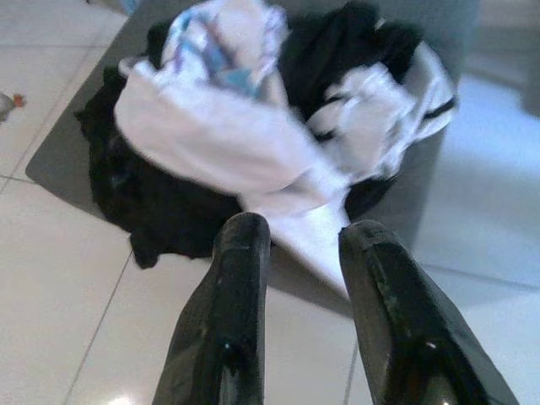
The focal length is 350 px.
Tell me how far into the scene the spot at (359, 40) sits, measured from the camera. The depth is 13.7 inches.
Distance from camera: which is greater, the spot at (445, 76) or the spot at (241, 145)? Probably the spot at (445, 76).
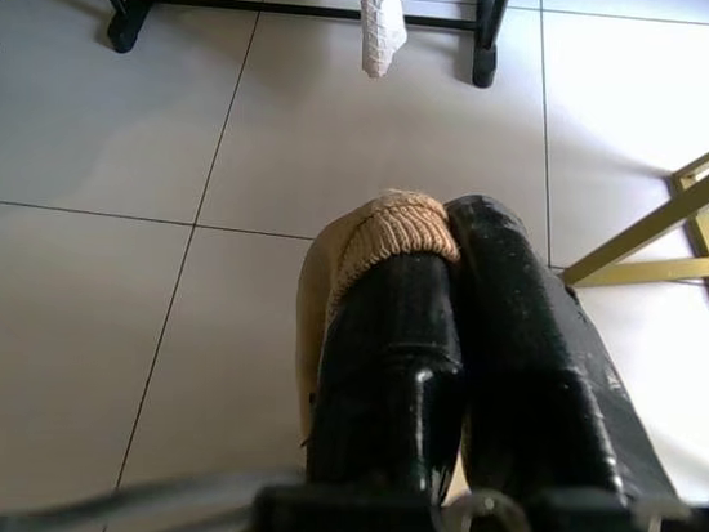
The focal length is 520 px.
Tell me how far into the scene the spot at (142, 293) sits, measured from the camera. The depth is 30.7 inches.
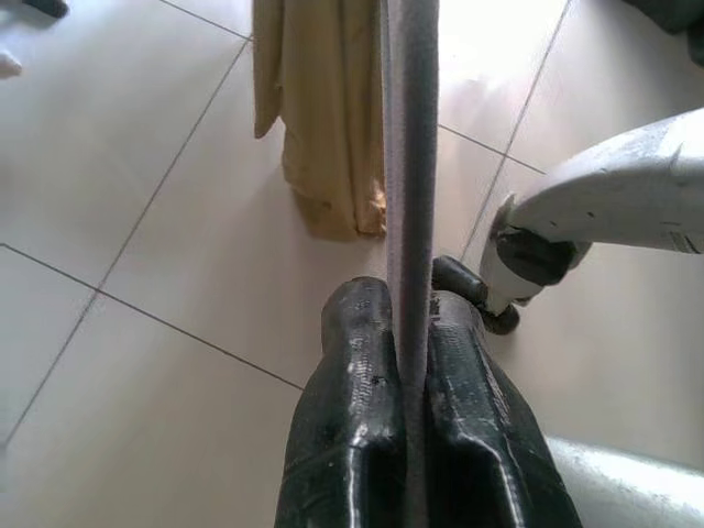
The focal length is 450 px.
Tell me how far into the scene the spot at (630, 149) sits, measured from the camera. The depth is 12.6 inches.
